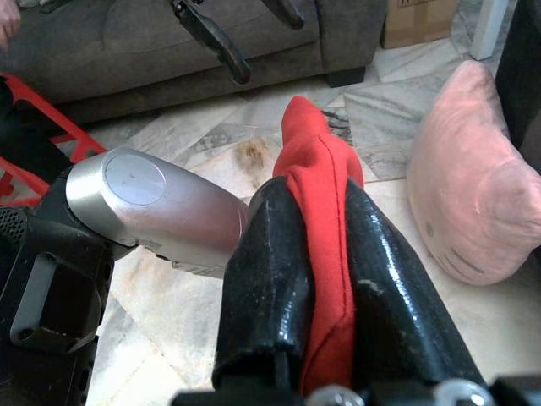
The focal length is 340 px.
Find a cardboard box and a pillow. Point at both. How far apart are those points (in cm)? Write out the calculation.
Cardboard box: pixel (414, 21), depth ~ 117.7 cm
Pillow: pixel (474, 192), depth ~ 58.6 cm
Offset across the image ~ 61.9 cm
Depth offset = 117.7 - 58.6 = 59.1 cm
Distance = sqrt(offset across the image**2 + depth offset**2) = sqrt(61.9**2 + 59.1**2) = 85.6 cm
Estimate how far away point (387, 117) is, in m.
1.084
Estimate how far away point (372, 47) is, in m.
1.077
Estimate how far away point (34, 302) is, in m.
0.183
